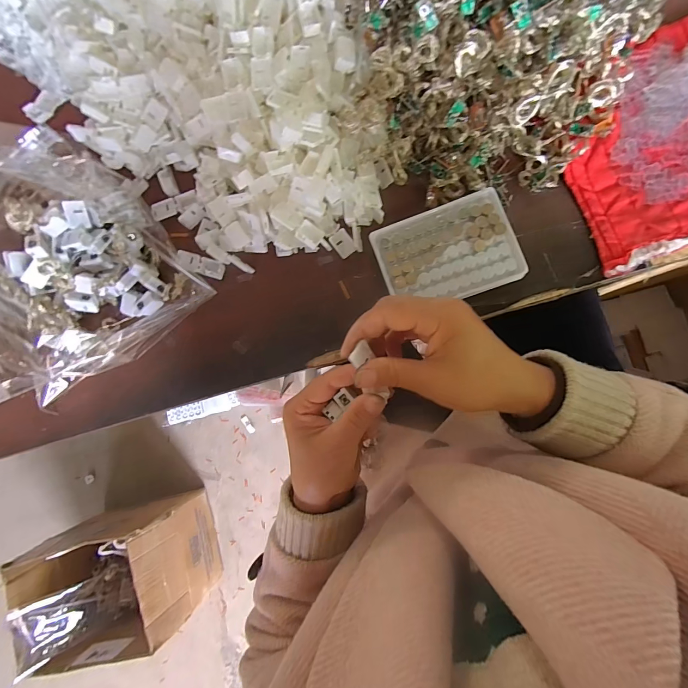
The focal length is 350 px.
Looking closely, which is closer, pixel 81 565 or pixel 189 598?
pixel 189 598

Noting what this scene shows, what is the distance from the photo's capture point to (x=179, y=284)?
0.386 meters

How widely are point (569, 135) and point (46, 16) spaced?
0.576 metres

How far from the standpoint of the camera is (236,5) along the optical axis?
0.332 metres

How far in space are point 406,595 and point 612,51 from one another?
48.9 cm

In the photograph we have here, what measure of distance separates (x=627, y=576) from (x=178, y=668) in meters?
1.473

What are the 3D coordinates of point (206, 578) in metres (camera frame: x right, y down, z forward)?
(-0.391, 0.665, 1.016)

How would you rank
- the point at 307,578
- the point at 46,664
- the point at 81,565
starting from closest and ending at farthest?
the point at 307,578 → the point at 46,664 → the point at 81,565

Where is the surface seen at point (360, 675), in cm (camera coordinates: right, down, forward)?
(1.0, 18.9, 20.4)

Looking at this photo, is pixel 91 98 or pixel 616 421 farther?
pixel 91 98

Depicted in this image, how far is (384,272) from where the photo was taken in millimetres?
354

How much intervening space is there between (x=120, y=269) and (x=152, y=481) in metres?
1.074

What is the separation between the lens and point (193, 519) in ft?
3.294

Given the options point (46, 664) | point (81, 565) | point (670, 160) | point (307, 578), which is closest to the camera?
point (307, 578)

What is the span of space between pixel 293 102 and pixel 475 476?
353 mm

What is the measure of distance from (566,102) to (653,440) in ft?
1.011

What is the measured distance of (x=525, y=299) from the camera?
353 mm

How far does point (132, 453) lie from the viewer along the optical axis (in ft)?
3.903

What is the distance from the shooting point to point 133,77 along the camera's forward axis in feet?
1.208

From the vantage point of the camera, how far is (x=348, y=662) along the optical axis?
0.214 meters

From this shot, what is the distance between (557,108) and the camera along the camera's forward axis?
334 mm

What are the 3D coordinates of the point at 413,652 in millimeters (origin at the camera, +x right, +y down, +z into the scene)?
(37, 162, 187)
